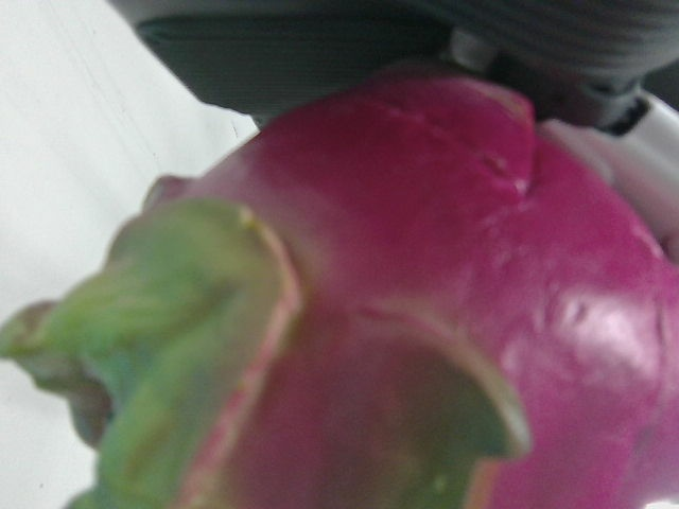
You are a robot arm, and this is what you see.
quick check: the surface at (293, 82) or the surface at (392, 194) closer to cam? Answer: The surface at (392, 194).
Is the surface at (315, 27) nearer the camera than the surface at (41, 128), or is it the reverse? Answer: The surface at (315, 27) is nearer the lens.
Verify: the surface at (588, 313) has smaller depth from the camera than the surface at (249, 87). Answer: Yep
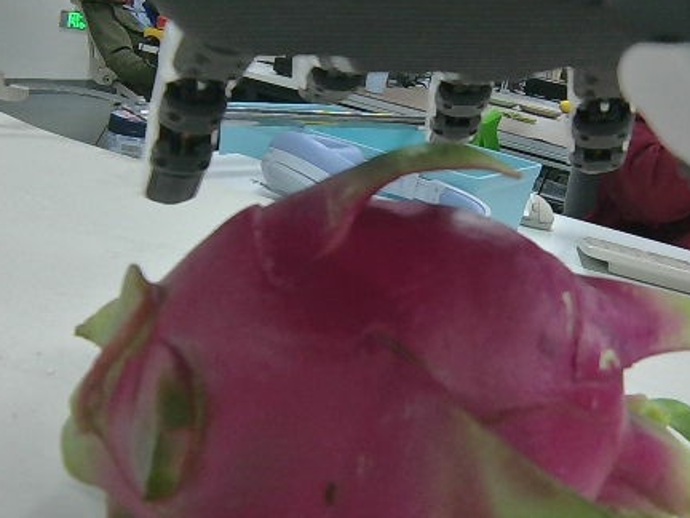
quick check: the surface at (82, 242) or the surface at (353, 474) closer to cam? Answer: The surface at (353, 474).
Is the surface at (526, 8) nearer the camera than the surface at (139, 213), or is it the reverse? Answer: The surface at (526, 8) is nearer the lens.
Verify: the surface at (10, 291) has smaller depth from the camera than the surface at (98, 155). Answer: Yep
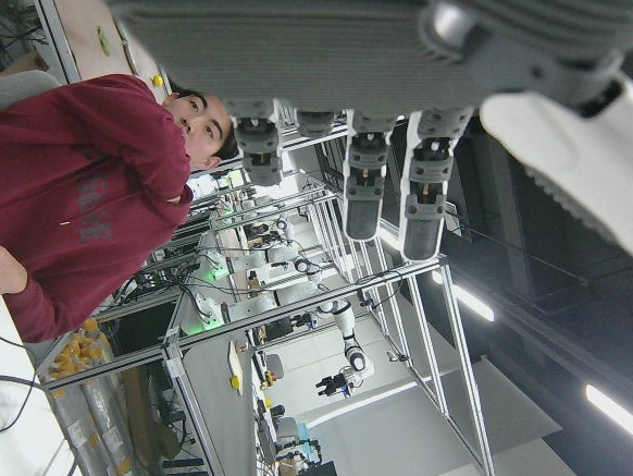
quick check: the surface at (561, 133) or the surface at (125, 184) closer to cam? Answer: The surface at (561, 133).
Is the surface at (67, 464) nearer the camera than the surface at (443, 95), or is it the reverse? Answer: The surface at (443, 95) is nearer the lens.
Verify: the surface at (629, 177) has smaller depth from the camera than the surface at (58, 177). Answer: Yep
